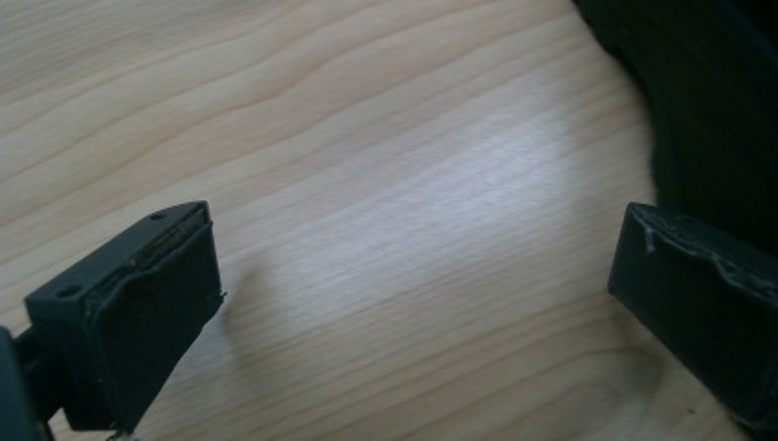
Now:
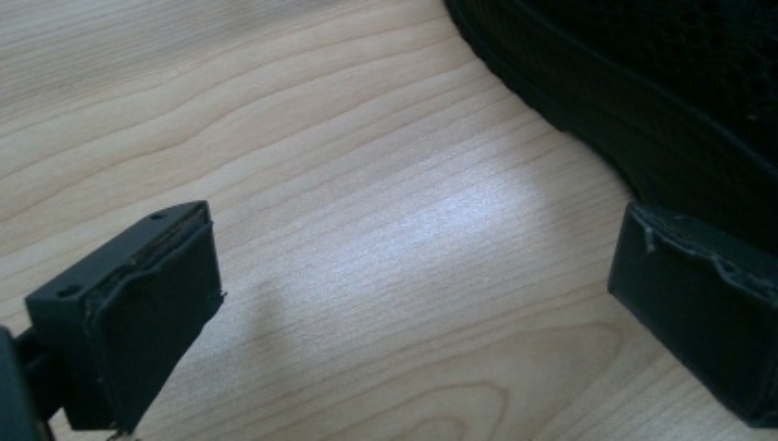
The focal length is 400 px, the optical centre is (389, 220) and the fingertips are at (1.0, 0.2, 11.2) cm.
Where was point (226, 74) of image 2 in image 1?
[318, 21]
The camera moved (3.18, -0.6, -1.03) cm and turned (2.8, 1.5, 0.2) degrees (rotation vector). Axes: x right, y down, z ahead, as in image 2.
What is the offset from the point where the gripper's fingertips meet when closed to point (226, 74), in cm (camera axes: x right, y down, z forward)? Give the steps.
Same point in image 1: (318, 21)
Lens distortion: small
Without the rotation = (318, 21) rotated by (-2.8, -1.5, -0.2) degrees = (308, 44)
Parallax in x = 308 - 226 = 82 px
Pixels from centre = 308 - 389 = -81 px
Depth = (focal length · move right - pixels from centre · move ahead) / parallax = (400 · 3.18 - (-81) · (-1.03)) / 82 = (1272 - 83.43) / 82 = 1188.57 / 82 = 14.5 cm
Right of the camera = (x - centre x) · depth / focal length = (226 - 389) · 14.5 / 400 = -5.9 cm
Down from the camera = (y - centre y) · depth / focal length = (74 - 220) · 14.5 / 400 = -5.3 cm
Offset = (right, down, depth) - fingertips = (-5.9, -5.3, 14.5) - (1.0, 0.2, 11.2) = (-6.9, -5.5, 3.3) cm
Between the fingers? no
